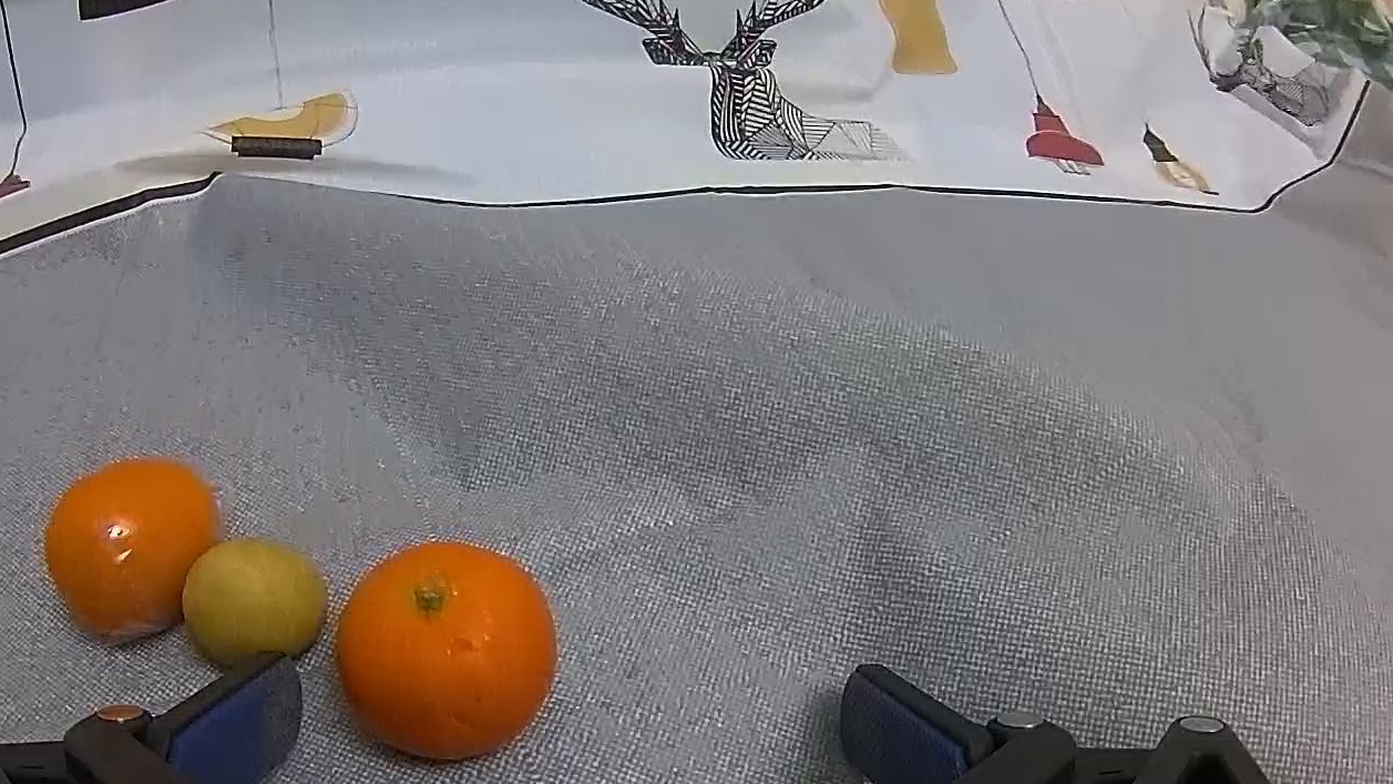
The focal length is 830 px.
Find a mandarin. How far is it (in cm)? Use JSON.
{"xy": [448, 631], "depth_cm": 12.2}
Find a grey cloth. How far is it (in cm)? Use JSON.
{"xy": [1107, 466], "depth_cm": 14.8}
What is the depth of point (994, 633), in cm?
13.8
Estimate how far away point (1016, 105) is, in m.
0.451
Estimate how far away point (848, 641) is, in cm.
14.7
